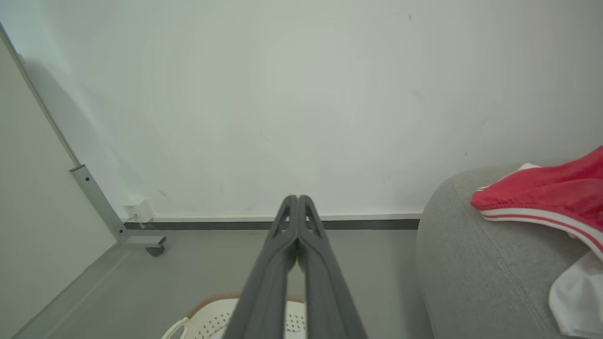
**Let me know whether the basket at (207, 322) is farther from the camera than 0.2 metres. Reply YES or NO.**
YES

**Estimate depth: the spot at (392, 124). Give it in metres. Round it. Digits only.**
0.60

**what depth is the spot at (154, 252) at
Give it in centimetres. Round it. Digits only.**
85

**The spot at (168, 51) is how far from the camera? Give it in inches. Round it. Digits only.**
24

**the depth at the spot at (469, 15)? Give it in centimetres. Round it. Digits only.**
45

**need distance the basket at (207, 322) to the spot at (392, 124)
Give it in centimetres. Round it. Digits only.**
64

